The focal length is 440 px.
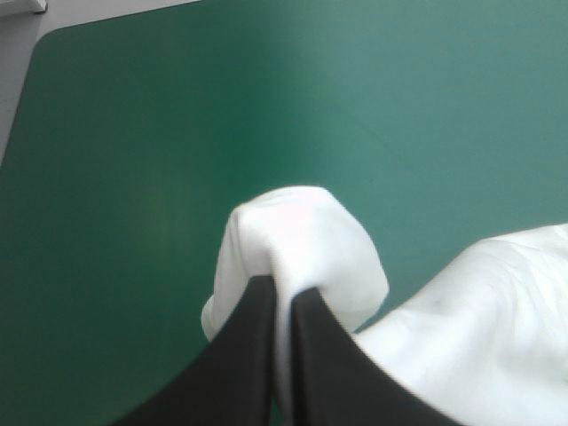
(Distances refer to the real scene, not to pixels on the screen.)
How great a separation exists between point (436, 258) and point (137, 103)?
0.362m

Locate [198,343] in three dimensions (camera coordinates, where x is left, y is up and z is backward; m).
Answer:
(0.067, -0.125, -0.359)

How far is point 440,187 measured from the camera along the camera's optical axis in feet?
1.276

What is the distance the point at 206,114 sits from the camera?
1.576 ft

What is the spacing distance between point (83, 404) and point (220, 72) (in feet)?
1.164

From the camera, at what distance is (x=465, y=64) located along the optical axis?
1.479 feet

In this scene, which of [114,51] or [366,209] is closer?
[366,209]

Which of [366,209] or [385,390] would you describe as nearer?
[385,390]

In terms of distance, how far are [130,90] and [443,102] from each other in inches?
13.73

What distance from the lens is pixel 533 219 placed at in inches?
14.20

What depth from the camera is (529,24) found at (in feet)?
1.512

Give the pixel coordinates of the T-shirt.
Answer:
[303, 248]

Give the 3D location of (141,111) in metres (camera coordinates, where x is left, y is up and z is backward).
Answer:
(0.157, 0.091, -0.499)

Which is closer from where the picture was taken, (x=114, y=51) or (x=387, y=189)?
(x=387, y=189)

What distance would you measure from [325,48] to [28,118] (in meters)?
0.358

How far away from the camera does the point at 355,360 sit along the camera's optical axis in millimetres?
77

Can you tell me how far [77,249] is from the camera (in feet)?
1.391

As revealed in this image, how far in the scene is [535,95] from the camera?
0.418 meters
